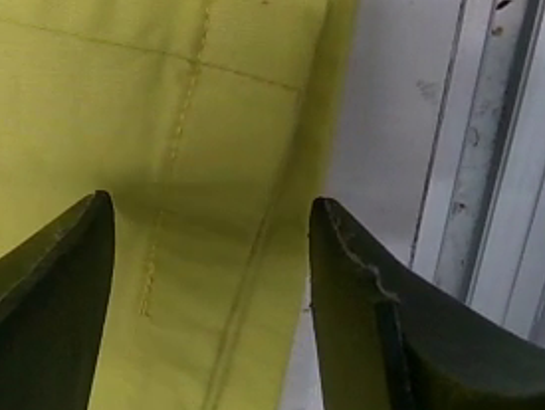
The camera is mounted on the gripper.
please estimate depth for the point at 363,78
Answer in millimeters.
147 millimeters

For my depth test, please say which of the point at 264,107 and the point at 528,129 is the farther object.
the point at 528,129

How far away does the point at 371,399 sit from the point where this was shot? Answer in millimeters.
81 millimeters

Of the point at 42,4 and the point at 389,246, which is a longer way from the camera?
the point at 389,246

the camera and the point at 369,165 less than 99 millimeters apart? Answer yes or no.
no

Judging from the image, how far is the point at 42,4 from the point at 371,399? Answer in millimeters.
95 millimeters

